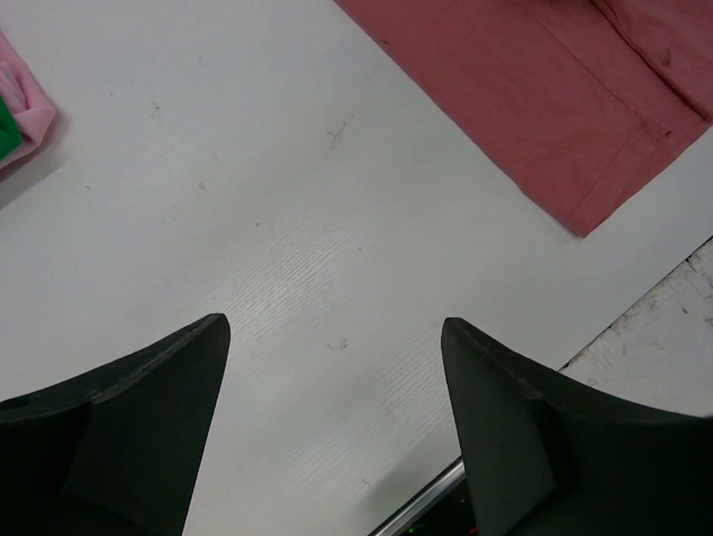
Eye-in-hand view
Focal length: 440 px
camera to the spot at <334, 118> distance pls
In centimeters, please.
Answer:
Roughly 40.4 cm from the viewpoint.
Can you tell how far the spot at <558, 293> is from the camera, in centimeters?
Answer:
I'd estimate 39.3 cm.
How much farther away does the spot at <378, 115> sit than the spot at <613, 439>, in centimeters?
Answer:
35.3 cm farther.
